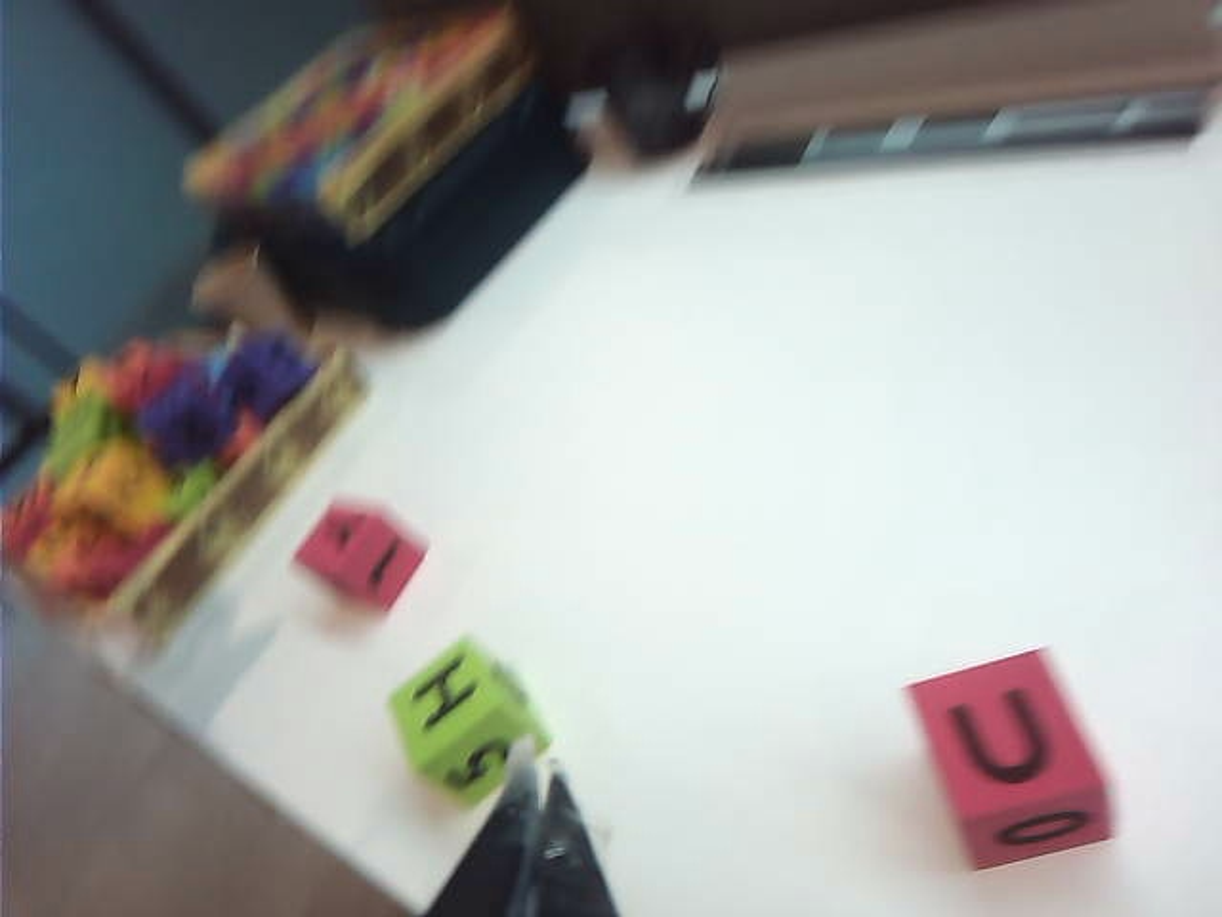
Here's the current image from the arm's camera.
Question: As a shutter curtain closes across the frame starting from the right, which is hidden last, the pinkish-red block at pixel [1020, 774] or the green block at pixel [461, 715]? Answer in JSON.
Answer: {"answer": "the green block"}

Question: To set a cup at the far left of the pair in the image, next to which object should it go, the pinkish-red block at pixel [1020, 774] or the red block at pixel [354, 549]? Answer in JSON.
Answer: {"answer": "the red block"}

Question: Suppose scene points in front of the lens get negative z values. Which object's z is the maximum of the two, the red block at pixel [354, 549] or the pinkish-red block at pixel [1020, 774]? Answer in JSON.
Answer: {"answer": "the pinkish-red block"}

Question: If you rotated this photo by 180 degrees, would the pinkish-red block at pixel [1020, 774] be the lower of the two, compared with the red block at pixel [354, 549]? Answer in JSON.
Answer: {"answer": "no"}

